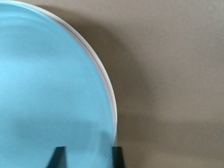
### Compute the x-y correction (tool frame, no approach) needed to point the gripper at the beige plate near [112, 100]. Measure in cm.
Right 1.9 cm, up 3.4 cm

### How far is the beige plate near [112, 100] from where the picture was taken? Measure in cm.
About 19.2 cm

